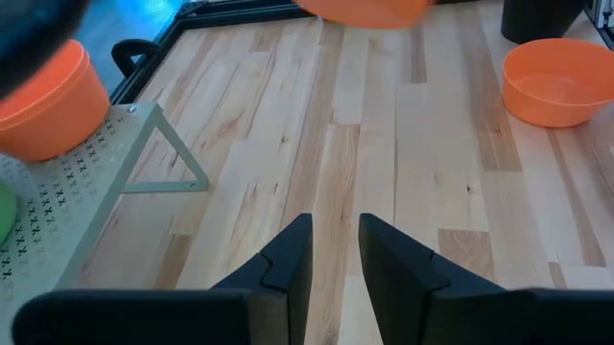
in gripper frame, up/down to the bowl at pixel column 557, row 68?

up: 2.0 inches

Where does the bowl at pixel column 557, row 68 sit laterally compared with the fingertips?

right: 11.9 inches

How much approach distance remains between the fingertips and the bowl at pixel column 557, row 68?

approximately 12.4 inches

